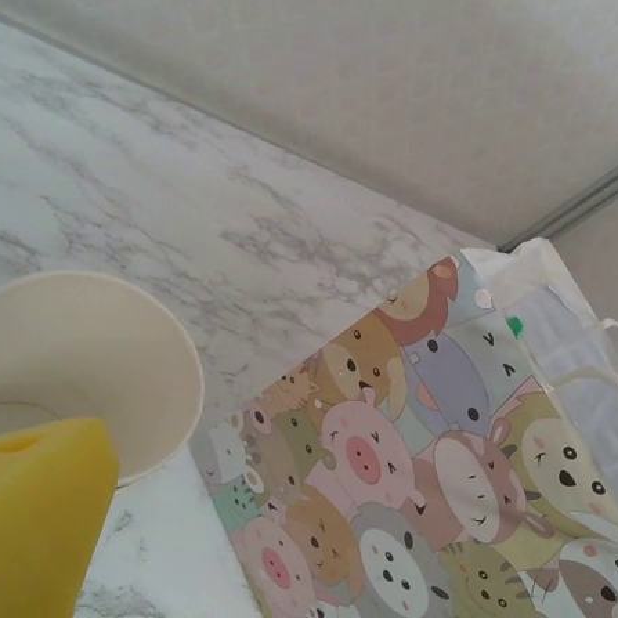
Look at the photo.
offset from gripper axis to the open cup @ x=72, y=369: 5.8 in to the left / 3.4 in down
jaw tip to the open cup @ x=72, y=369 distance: 8.4 in
